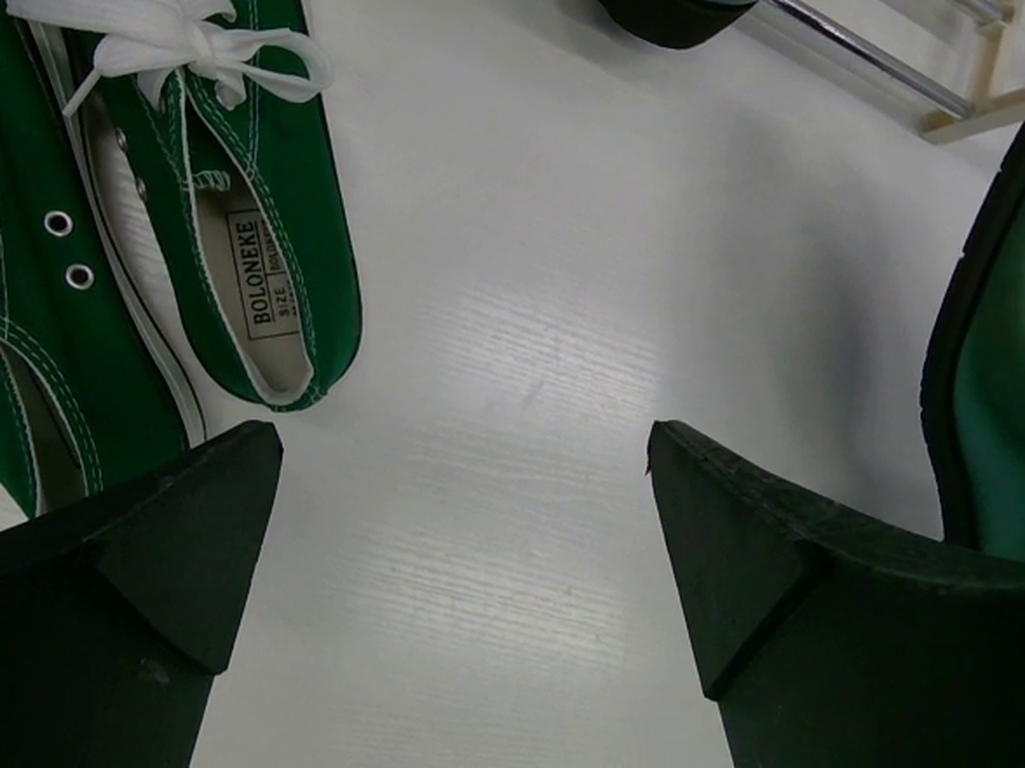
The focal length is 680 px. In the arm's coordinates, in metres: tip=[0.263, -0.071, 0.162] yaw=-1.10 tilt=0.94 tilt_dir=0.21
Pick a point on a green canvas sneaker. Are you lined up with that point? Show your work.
Green canvas sneaker: at (183, 23)
Going straight down, the gripper lands at: (359, 401)
Offset right in the image ≈ -0.061 m
Offset up in the image ≈ 0.111 m
Image right, in the arm's axes = (cos(yaw), sin(yaw)) = (cos(-1.10), sin(-1.10)) = (0.454, -0.891)
Image up, in the arm's axes = (-sin(yaw), cos(yaw)) = (0.891, 0.454)
Move = offset right × image right + offset up × image up = -0.061 × (0.454, -0.891) + 0.111 × (0.891, 0.454) = (0.071, 0.105) m
Goal = tip + move = (0.263, -0.071) + (0.071, 0.105) = (0.334, 0.034) m
Length of the move = √(0.071² + 0.105²) = 0.127 m
Lined up (within 0.02 m)? 0.127 ≥ 0.02, so no
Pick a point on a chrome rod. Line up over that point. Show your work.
Chrome rod: at (835, 32)
Going straight down, the gripper lands at: (359, 401)
Offset right in the image ≈ 0.234 m
Offset up in the image ≈ 0.183 m
Image right, in the arm's axes = (cos(yaw), sin(yaw)) = (cos(-1.10), sin(-1.10)) = (0.454, -0.891)
Image up, in the arm's axes = (-sin(yaw), cos(yaw)) = (0.891, 0.454)
Move = offset right × image right + offset up × image up = 0.234 × (0.454, -0.891) + 0.183 × (0.891, 0.454) = (0.269, -0.125) m
Goal = tip + move = (0.263, -0.071) + (0.269, -0.125) = (0.532, -0.196) m
Length of the move = √(0.269² + (-0.125)²) = 0.297 m
Lined up already (within 0.02 m)? 0.297 ≥ 0.02, so no
